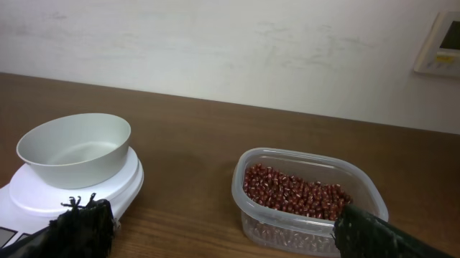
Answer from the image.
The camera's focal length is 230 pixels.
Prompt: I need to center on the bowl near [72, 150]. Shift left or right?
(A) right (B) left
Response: B

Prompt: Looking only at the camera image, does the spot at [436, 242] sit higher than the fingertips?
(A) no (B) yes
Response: A

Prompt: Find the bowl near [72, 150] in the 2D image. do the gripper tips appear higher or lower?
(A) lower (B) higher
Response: A

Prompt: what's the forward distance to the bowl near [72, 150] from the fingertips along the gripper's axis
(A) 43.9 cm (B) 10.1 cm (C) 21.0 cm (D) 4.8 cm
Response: C

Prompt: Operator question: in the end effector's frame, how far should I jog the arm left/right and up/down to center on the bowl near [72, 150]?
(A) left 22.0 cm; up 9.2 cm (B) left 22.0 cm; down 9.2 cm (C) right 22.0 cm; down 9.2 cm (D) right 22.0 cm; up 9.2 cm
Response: B

